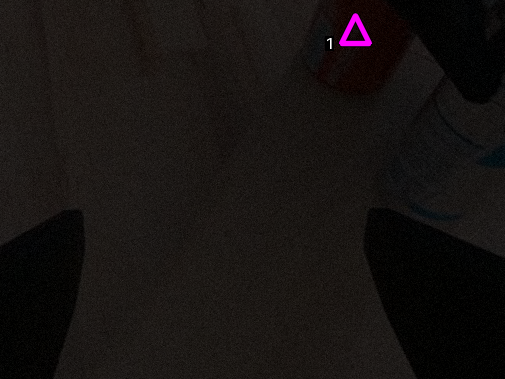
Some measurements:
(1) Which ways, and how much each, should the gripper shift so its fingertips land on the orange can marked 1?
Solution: 9.2 centimetres right, then 1.3 centimetres up, then 21.0 centimetres forward
